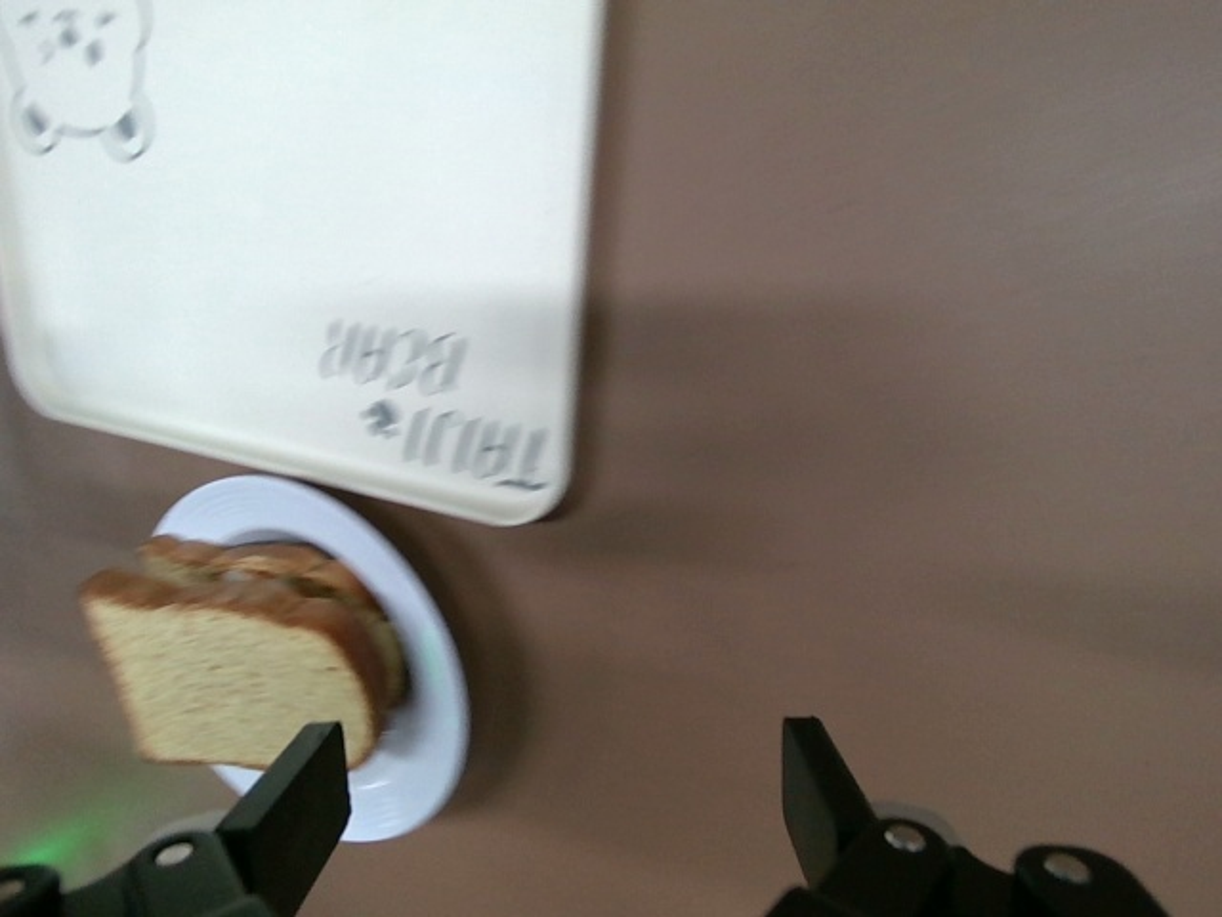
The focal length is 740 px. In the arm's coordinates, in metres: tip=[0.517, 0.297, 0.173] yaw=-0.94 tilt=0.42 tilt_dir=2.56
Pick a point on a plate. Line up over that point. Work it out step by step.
Plate: at (401, 788)
Spot straight below the gripper: (743, 501)
Gap right in the image ≈ -0.173 m
Gap up in the image ≈ -0.172 m
Image right, in the arm's axes = (cos(yaw), sin(yaw)) = (cos(-0.94), sin(-0.94)) = (0.590, -0.808)
Image up, in the arm's axes = (-sin(yaw), cos(yaw)) = (0.808, 0.590)
Move = gap right * image right + gap up * image up = -0.173 * (0.590, -0.808) + (-0.172) * (0.808, 0.590) = (-0.241, 0.038) m
New position = tip + move = (0.517, 0.297) + (-0.241, 0.038) = (0.276, 0.335) m
Distance to move = sqrt((-0.241)^2 + 0.038^2) = 0.244 m
Lined up already (within 0.02 m)? 0.244 >= 0.02, so no
